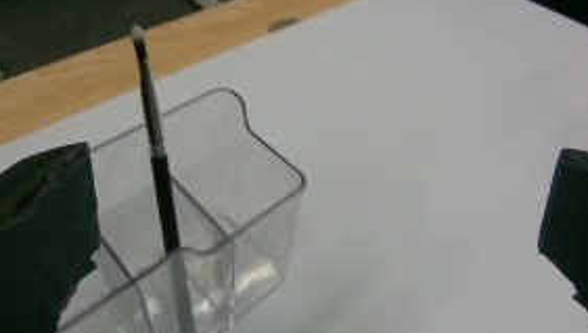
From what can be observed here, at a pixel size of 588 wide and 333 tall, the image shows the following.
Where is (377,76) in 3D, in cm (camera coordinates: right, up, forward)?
(7.3, 7.9, 39.7)

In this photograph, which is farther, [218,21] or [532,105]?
[218,21]

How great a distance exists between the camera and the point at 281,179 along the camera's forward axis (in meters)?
0.208

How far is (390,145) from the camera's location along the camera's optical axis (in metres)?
0.343

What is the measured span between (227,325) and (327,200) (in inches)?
4.16

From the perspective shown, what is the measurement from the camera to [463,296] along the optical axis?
10.54 inches

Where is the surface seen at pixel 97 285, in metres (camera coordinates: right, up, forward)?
(-0.103, -0.062, 0.235)

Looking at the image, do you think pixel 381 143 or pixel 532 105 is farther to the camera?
pixel 532 105

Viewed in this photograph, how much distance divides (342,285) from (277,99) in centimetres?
16.2

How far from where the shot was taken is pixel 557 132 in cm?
37.2

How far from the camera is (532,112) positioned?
38.7 cm

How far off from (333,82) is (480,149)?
0.417ft

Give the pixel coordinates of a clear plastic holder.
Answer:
[256,210]

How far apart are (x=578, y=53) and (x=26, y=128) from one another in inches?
20.12

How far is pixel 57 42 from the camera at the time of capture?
51.70 inches

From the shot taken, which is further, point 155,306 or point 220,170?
point 220,170

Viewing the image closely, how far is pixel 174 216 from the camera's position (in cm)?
19.1

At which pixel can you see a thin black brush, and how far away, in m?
(164, 189), 0.187 m

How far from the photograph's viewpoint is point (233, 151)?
0.229 metres
